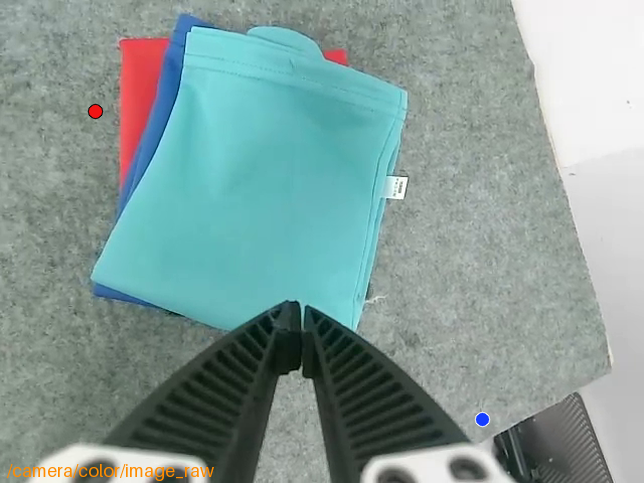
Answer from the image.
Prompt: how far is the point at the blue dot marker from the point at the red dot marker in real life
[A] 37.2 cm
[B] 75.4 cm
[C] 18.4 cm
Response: A

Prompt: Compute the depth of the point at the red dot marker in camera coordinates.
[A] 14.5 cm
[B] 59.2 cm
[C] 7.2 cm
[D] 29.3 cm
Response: D

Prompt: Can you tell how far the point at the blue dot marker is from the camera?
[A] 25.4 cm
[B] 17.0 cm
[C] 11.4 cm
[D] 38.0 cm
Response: D

